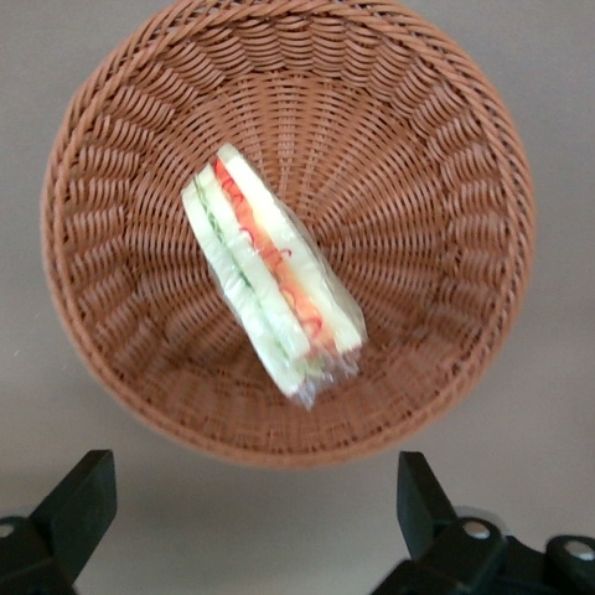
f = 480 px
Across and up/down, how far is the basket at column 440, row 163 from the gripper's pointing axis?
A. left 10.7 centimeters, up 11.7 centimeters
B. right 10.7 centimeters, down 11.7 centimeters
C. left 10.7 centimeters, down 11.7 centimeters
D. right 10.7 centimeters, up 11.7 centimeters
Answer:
D. right 10.7 centimeters, up 11.7 centimeters
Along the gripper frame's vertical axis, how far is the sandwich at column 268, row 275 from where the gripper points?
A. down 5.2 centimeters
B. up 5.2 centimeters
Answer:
B. up 5.2 centimeters
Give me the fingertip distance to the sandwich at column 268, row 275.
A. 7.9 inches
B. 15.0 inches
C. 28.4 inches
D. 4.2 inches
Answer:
D. 4.2 inches
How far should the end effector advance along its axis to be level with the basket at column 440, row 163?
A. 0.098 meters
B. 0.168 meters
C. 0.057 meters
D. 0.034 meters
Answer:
B. 0.168 meters
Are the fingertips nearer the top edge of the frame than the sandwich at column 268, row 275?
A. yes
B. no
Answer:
B. no
